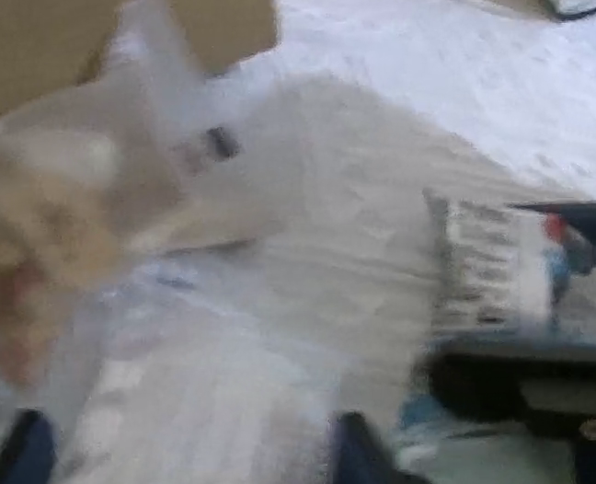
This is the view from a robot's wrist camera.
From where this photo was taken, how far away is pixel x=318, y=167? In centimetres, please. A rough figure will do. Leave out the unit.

18

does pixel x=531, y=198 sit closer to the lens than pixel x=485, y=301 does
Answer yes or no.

No

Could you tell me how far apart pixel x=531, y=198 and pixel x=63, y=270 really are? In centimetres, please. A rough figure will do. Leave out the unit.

16

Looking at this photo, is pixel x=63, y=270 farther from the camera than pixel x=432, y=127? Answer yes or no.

No

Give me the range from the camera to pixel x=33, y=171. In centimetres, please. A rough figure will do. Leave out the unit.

12

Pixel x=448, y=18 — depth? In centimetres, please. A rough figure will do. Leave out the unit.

25

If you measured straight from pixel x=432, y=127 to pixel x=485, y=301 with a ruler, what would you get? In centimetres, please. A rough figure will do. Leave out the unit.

9

